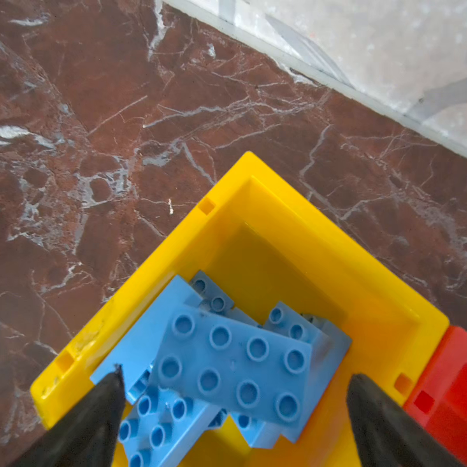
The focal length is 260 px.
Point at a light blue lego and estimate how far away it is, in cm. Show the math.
Pixel: (230, 364)
Opposite edges: (162, 342), (305, 388)
Size in pixels = √((305 − 162)² + (388 − 342)²) = 150 px
Physical size ≈ 6.4 cm
Distance = focal length × physical size ÷ size in pixels = 260 × 6.4 ÷ 150 = 11.1 cm
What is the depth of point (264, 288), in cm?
19.4
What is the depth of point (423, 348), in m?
0.12
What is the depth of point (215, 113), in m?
0.23
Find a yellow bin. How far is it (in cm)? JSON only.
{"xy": [261, 240], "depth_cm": 20.1}
